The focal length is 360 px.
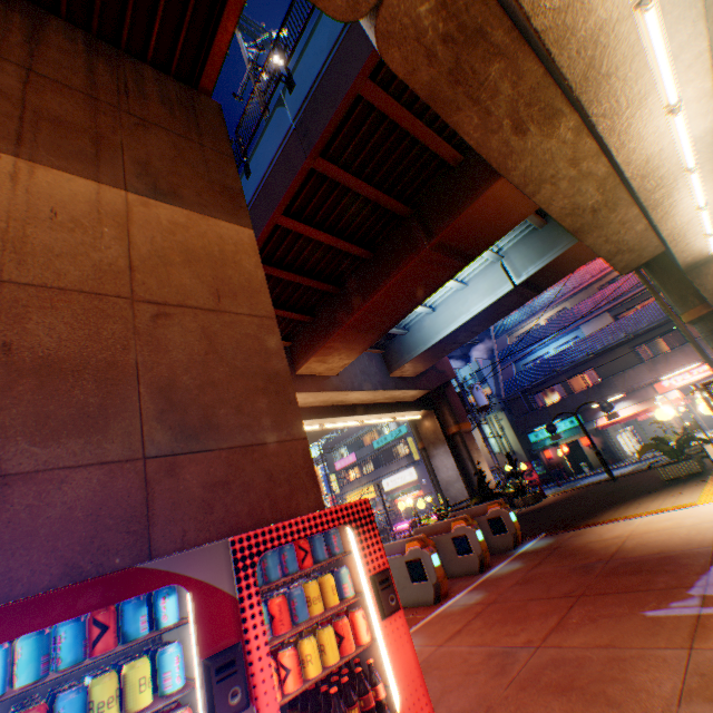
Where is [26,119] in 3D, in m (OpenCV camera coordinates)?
(-3.36, -2.41, 3.62)

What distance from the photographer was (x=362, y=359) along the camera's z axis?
55.8 ft

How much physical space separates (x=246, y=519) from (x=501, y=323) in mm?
36992

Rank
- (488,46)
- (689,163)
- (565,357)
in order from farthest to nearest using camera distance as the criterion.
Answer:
1. (565,357)
2. (689,163)
3. (488,46)

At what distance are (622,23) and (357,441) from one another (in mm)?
44826

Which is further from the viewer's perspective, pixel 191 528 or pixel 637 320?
pixel 637 320

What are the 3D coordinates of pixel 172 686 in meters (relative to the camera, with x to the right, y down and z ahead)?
(-0.88, 1.58, 1.71)

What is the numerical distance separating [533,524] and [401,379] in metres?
8.42

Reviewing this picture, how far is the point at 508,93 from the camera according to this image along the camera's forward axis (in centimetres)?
577

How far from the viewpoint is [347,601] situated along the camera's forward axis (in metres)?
2.43

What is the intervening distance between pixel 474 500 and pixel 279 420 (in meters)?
15.3

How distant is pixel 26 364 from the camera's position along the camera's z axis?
2.59 m

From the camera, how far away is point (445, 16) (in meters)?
4.92

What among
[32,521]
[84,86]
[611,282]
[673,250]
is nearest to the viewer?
[32,521]

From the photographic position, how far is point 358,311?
11.5 metres

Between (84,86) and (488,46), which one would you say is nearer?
(84,86)

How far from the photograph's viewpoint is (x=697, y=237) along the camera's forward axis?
35.6 ft

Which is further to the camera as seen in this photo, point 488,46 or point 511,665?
point 488,46

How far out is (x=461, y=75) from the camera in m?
5.51

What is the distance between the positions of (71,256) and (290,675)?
3.66 meters

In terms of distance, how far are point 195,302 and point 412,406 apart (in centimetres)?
1725

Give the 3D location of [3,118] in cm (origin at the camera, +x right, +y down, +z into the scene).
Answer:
(-344, -232, 348)

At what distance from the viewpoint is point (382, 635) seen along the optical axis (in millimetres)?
2320
